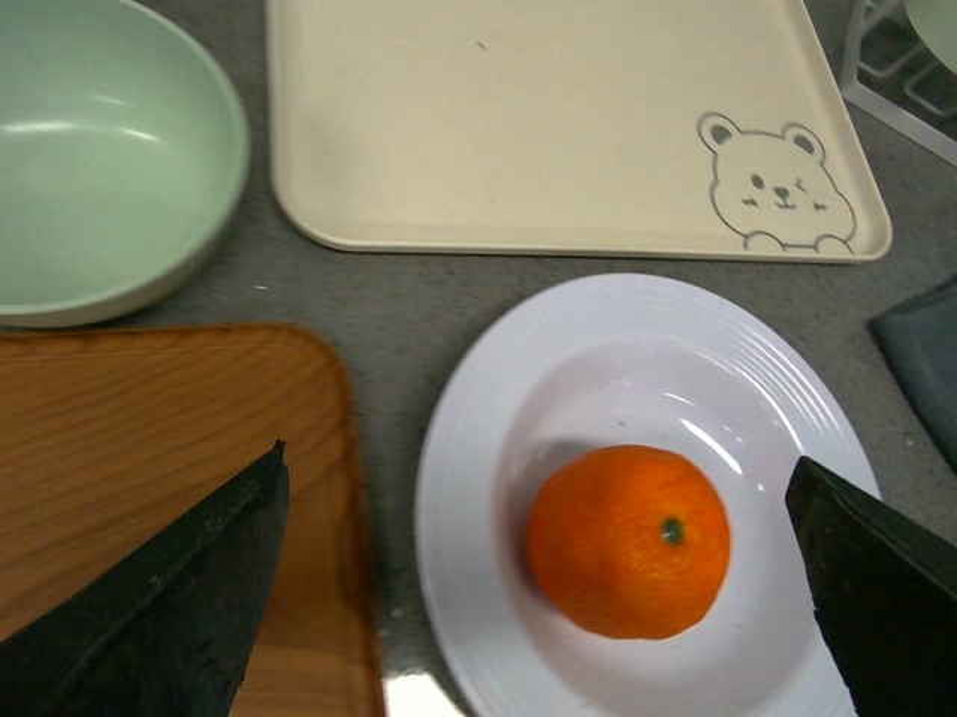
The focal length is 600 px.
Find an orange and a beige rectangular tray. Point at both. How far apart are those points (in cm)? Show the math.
Orange: pixel (625, 531), depth ≈ 19.9 cm
Beige rectangular tray: pixel (470, 126), depth ≈ 32.9 cm
Offset in the image plane ≈ 19.6 cm
Depth offset = 32.9 - 19.9 = 13.0 cm
Total distance = √(offset in the image plane² + depth offset²) = √(19.6² + 13.0²) = 23.5 cm
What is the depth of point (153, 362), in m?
0.228
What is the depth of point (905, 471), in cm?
33.2
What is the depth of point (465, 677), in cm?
20.0
